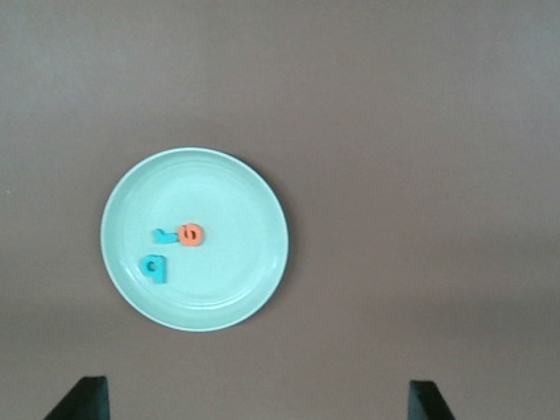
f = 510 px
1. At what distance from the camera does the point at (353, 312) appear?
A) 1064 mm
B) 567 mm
B) 567 mm
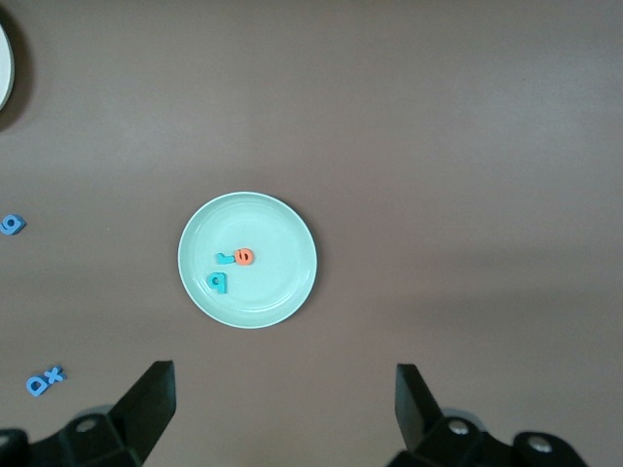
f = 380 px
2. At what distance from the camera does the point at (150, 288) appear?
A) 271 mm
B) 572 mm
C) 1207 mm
B) 572 mm
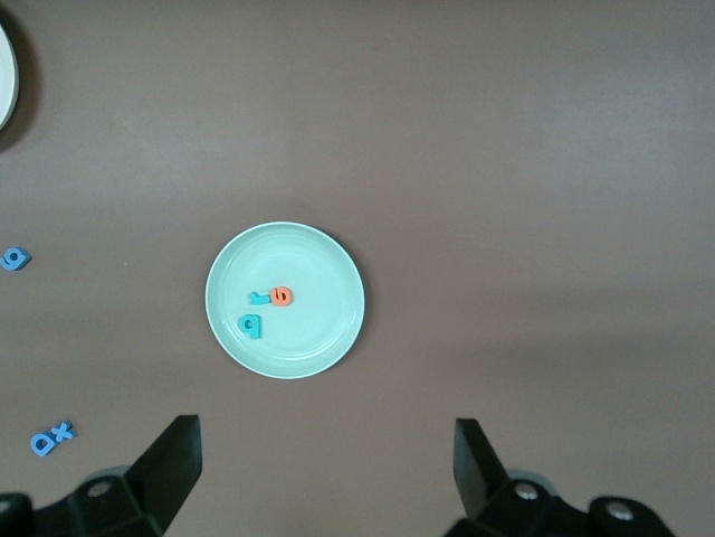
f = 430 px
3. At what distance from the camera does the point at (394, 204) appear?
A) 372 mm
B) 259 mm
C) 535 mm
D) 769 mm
C) 535 mm
